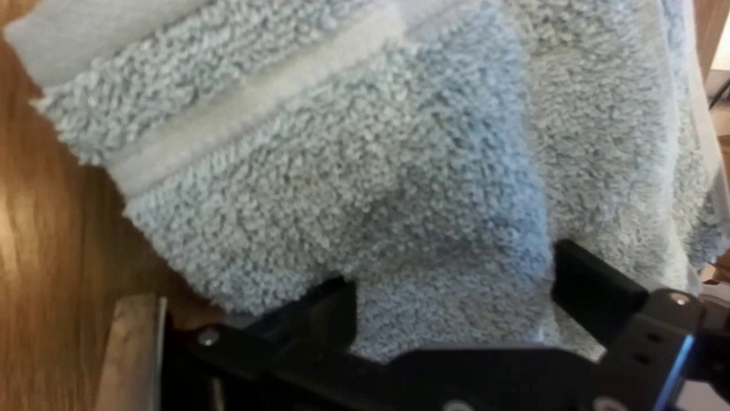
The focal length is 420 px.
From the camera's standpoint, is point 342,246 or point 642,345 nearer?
point 642,345

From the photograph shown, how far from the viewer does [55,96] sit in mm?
89

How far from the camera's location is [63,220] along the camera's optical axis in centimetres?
10.5

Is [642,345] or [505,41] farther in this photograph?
[505,41]

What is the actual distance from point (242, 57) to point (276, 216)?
3.9cm

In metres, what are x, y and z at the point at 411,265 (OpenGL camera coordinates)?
(0.014, -0.018, -0.125)

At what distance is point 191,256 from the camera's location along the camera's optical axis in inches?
4.16

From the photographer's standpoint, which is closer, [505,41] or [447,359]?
[447,359]

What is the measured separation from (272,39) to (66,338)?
0.318 ft

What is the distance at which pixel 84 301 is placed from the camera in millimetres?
112

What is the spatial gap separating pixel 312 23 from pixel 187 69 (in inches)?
1.18

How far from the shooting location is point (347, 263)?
0.121 metres

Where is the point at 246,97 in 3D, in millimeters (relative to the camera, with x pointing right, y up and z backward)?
(-28, 26, -99)

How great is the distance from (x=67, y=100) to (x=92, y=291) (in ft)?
0.169

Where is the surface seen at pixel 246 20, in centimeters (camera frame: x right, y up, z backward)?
(-2.7, 4.2, -9.4)

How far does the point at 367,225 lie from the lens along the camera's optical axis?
0.381 feet

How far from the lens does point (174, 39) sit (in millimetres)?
92

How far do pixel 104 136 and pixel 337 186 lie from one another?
0.054 metres

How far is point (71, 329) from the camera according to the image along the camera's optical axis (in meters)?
0.113

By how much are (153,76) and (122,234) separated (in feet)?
0.145

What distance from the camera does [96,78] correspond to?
0.295 ft
